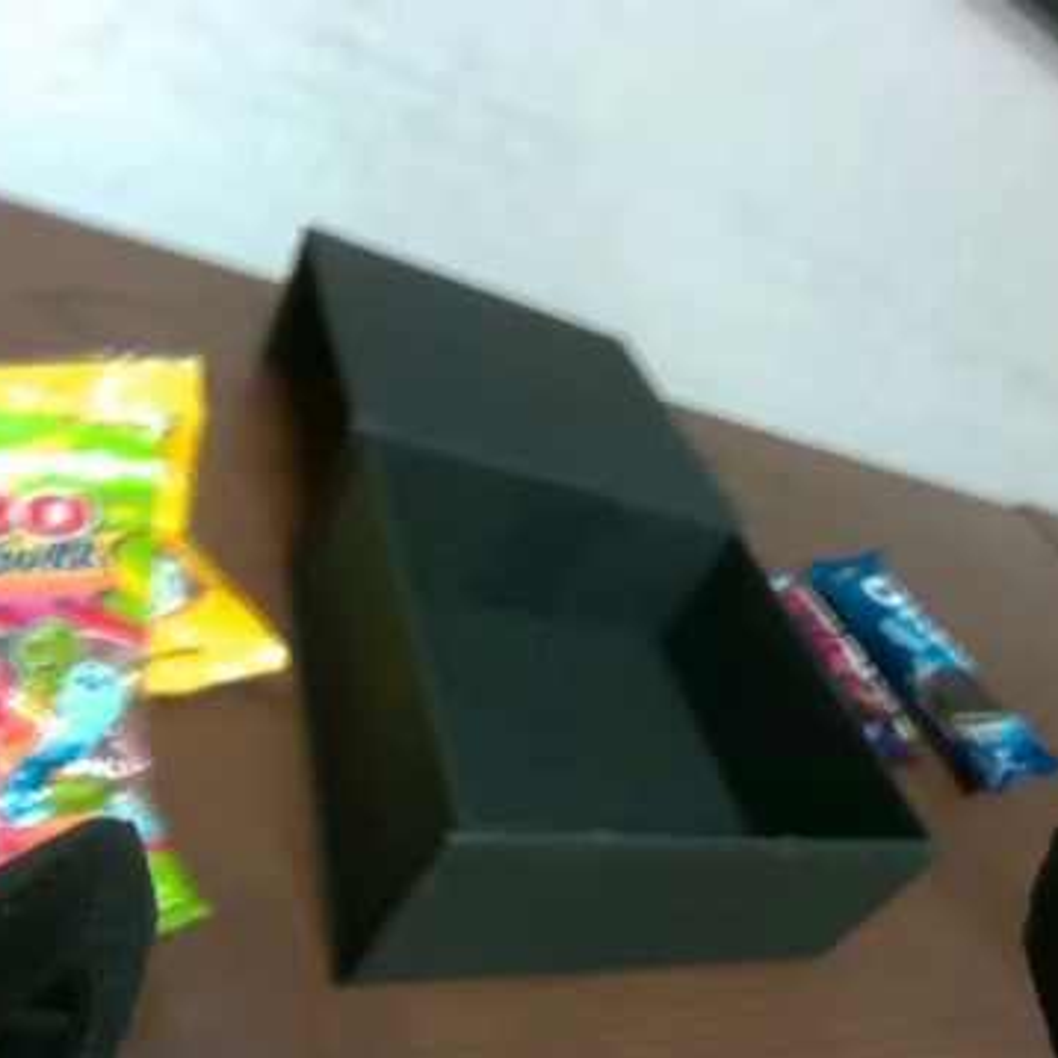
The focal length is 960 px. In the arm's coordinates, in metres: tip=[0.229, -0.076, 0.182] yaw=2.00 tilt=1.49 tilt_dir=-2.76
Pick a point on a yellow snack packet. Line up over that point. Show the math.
Yellow snack packet: at (217, 645)
Going straight down, the gripper lands: below the picture
Error right in the picture ~ -0.050 m
Error up in the picture ~ 0.194 m
Picture right, in the arm's axes = (cos(yaw), sin(yaw)) = (cos(2.00), sin(2.00)) = (-0.416, 0.909)
Picture up, in the arm's axes = (-sin(yaw), cos(yaw)) = (-0.909, -0.416)
Move = error right * picture right + error up * picture up = -0.050 * (-0.416, 0.909) + 0.194 * (-0.909, -0.416) = (-0.156, -0.126) m
Goal = tip + move = (0.229, -0.076) + (-0.156, -0.126) = (0.073, -0.202) m
Length of the move = sqrt((-0.156)**2 + (-0.126)**2) = 0.201 m
Already lined up (within 0.02 m)? 0.201 >= 0.02, so no
